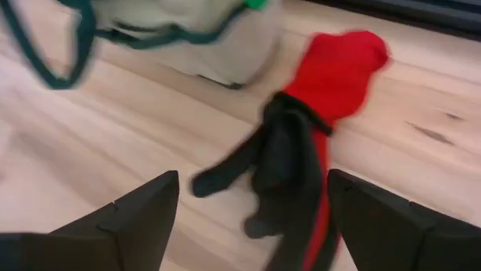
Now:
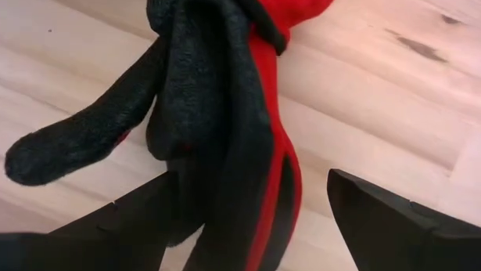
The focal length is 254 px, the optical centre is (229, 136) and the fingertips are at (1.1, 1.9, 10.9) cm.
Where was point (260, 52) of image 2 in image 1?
[318, 136]
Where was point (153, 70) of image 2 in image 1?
[258, 143]
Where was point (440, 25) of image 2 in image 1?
[447, 120]
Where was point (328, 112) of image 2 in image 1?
[365, 173]
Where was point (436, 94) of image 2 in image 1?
[447, 166]
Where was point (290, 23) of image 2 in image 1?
[334, 118]
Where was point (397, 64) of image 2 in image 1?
[416, 144]
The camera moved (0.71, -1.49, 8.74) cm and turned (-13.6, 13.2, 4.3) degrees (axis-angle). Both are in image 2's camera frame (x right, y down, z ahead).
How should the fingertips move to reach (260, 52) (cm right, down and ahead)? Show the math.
Same point in image 1: (318, 136)
Lens distortion: small, but the parallax is too slight for a reliable depth
Estimated depth ≈ 9.1 cm
Right of the camera = (x - centre x) * depth / focal length = (260 - 229) * 9.1 / 254 = 1.1 cm
Down from the camera = (y - centre y) * depth / focal length = (52 - 136) * 9.1 / 254 = -3.0 cm
From the fingertips = (right, down, depth) - fingertips = (1.1, -3.0, 9.1) - (1.1, 1.9, 10.9) = (0.0, -4.9, -1.8) cm
Between the fingers? no
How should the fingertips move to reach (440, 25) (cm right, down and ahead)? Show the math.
Same point in image 1: (447, 120)
Lens distortion: small
With the camera's turn undone = (447, 120) rotated by (13.6, -13.2, -4.3) degrees = (364, 51)
Shift in x = 364 - 440 = -76 px
Pixels from centre = 364 - 229 = 135 px
Depth = (focal length * move right - pixels from centre * move ahead) / shift = (254 * 0.71 - 135 * 8.74) / (-76) = (180.34 - 1179.9) / (-76) = -999.56 / (-76) = 13.2 cm
Right of the camera ≈ 11.1 cm
Down from the camera ≈ -5.9 cm
From the fingertips = (right, down, depth) - fingertips = (11.1, -5.9, 13.2) - (1.1, 1.9, 10.9) = (10.0, -7.8, 2.3) cm
Between the fingers? no
